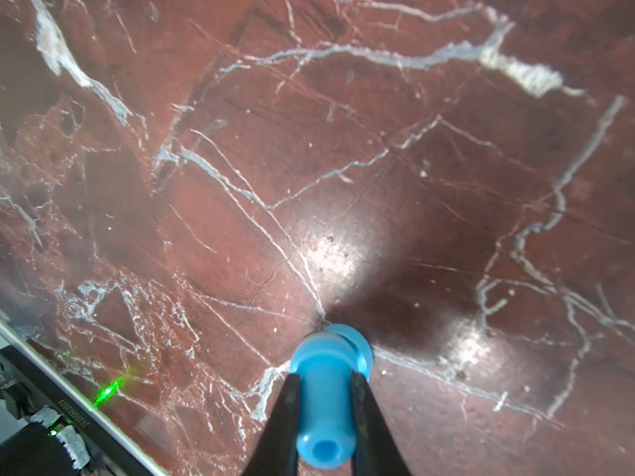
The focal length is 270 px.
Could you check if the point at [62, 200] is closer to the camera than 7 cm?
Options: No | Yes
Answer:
No
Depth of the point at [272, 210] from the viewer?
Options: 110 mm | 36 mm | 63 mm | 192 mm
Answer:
110 mm
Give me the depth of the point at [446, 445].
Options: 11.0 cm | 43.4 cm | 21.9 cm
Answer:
11.0 cm
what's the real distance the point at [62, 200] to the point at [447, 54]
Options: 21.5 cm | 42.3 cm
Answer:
21.5 cm
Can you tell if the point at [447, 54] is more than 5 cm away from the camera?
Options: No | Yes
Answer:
Yes
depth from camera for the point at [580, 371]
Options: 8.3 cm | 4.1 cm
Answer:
8.3 cm
